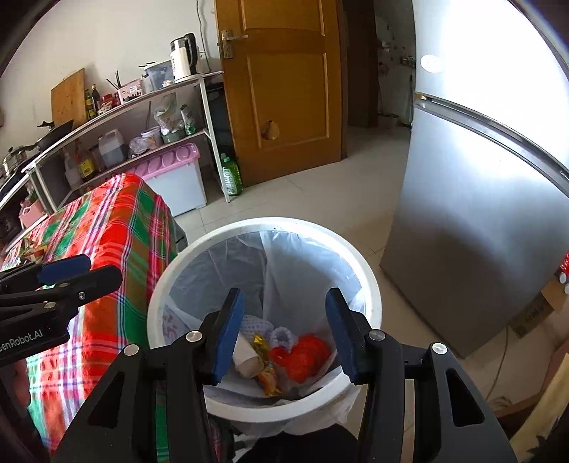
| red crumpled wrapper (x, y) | (305,356) |
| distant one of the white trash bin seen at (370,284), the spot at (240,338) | The spot at (240,338) |
